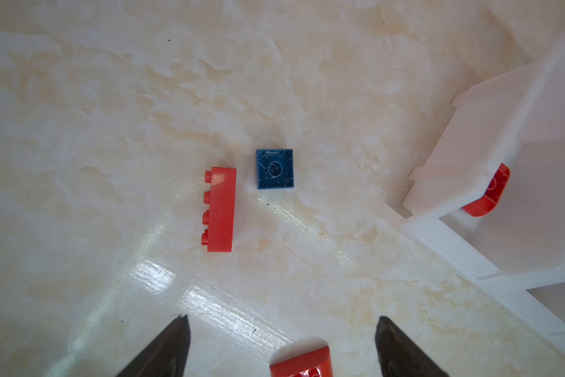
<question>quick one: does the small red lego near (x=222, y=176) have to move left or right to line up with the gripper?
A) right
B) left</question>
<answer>A</answer>
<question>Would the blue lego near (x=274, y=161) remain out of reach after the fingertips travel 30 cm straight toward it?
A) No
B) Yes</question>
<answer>A</answer>
